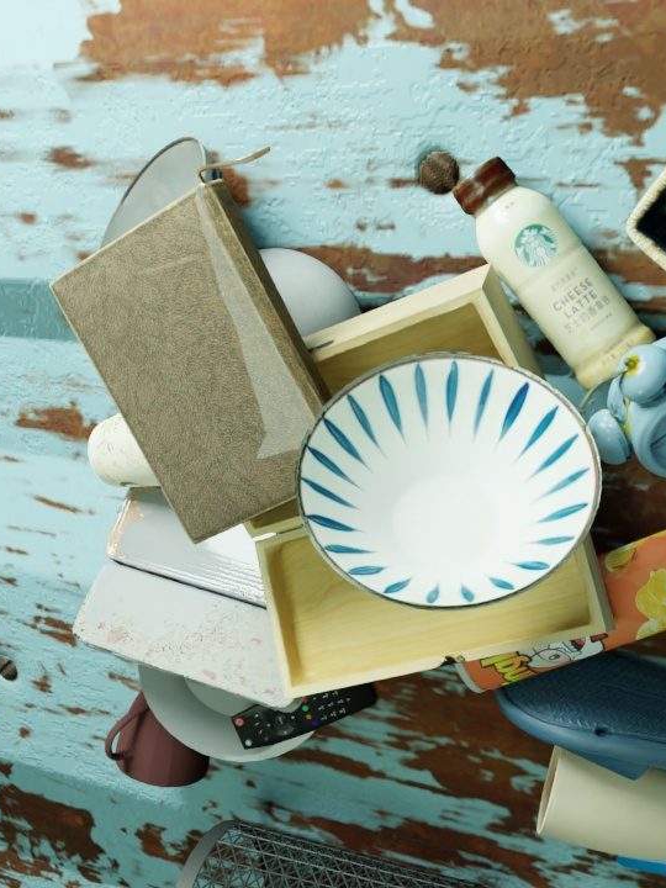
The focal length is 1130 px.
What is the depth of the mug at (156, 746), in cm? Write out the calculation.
Edge pixels: (130, 708), (203, 778)
True size across the line of sight ~ 9.2 cm
Apparent size = sqrt((203 - 130)**2 + (778 - 708)**2) = 101 px
Distance = focal length * true size / apparent size = 1130 * 9.2 / 101 = 102.9 cm
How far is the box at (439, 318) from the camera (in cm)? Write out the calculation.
Edge pixels: (403, 297), (482, 657)
True size across the line of sight ~ 25.9 cm
Apparent size = sqrt((482 - 403)**2 + (657 - 297)**2) = 369 px
Distance = focal length * true size / apparent size = 1130 * 25.9 / 369 = 79.3 cm
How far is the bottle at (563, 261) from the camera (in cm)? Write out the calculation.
Edge pixels: (474, 171), (620, 364)
True size across the line of sight ~ 15.8 cm
Apparent size = sqrt((620 - 474)**2 + (364 - 171)**2) = 242 px
Distance = focal length * true size / apparent size = 1130 * 15.8 / 242 = 73.8 cm
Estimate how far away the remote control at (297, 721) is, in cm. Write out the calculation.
Edge pixels: (234, 728), (376, 702)
True size across the line of sight ~ 12.4 cm
Apparent size = sqrt((376 - 234)**2 + (728 - 702)**2) = 144 px
Distance = focal length * true size / apparent size = 1130 * 12.4 / 144 = 97.3 cm
